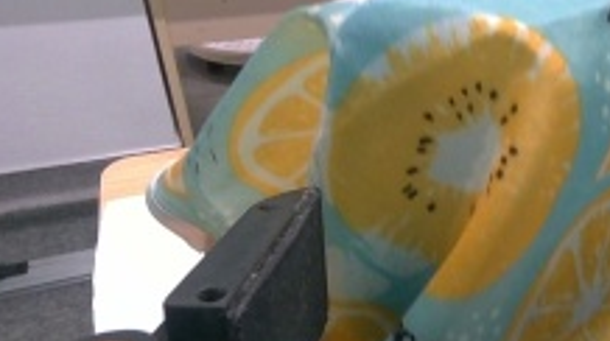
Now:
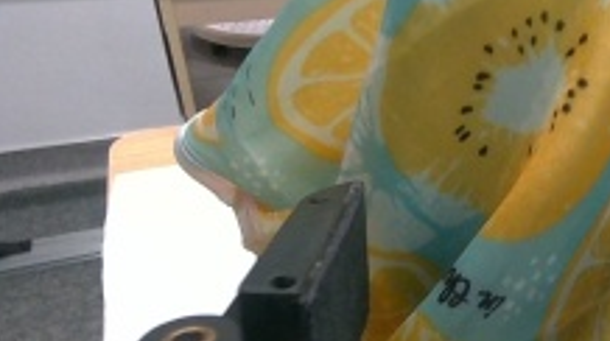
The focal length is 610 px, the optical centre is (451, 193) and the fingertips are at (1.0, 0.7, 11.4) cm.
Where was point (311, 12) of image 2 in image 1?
[265, 80]
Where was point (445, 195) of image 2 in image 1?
[397, 247]
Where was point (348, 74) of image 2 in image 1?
[305, 130]
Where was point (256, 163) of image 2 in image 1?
[222, 214]
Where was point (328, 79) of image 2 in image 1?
[287, 136]
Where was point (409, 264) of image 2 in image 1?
[367, 312]
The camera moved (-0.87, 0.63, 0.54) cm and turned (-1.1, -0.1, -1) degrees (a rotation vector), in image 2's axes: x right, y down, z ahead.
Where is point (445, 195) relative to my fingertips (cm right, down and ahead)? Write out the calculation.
In image 1: (397, 247)
Lens distortion: small
With the camera's turn undone = (397, 247) rotated by (1.1, 0.1, 1) degrees = (397, 234)
Disparity in x = 397 − 445 = -48 px
Pixels from centre = 397 − 451 = -54 px
Depth = (focal length × move right − pixels from centre × move ahead) / disparity = (610 × (-0.87) − (-54) × 0.54) / (-48) = (-530.7 − (-29.16)) / (-48) = -501.54 / (-48) = 10.4 cm
Right of the camera = (x − centre x) × depth / focal length = (445 − 451) × 10.4 / 610 = -0.1 cm
Down from the camera = (y − centre y) × depth / focal length = (195 − 193) × 10.4 / 610 = 0.0 cm
Offset = (right, down, depth) − fingertips = (-0.1, 0.0, 10.4) − (1.0, 0.7, 11.4) = (-1.1, -0.7, -1.0) cm
Between the fingers? yes
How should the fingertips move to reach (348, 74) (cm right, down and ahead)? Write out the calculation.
In image 1: (305, 130)
Lens distortion: small
With the camera's turn undone = (305, 130) rotated by (1.1, 0.1, 1) degrees = (307, 116)
Disparity in y = 116 − 74 = 42 px
Pixels from centre = 116 − 193 = -77 px
Depth = (focal length × move down − pixels from centre × move ahead) / disparity = (610 × 0.63 − (-77) × 0.54) / 42 = (384.3 − (-41.58)) / 42 = 425.88 / 42 = 10.1 cm
Right of the camera = (x − centre x) × depth / focal length = (348 − 451) × 10.1 / 610 = -1.7 cm
Down from the camera = (y − centre y) × depth / focal length = (74 − 193) × 10.1 / 610 = -2.0 cm
Offset = (right, down, depth) − fingertips = (-1.7, -2.0, 10.1) − (1.0, 0.7, 11.4) = (-2.7, -2.7, -1.3) cm
Between the fingers? no
